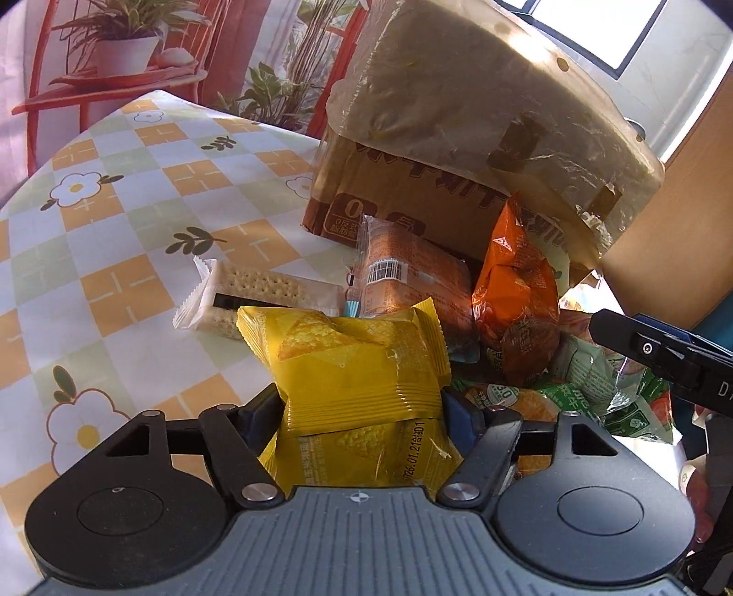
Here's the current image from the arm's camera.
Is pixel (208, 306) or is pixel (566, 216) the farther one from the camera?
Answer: pixel (566, 216)
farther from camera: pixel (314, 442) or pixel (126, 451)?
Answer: pixel (314, 442)
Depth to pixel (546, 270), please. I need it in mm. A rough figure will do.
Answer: Its depth is about 241 mm.
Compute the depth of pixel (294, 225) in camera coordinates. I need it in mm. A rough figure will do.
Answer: It's about 290 mm away.
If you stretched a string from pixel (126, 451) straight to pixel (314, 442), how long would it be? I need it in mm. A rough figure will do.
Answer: ~62 mm
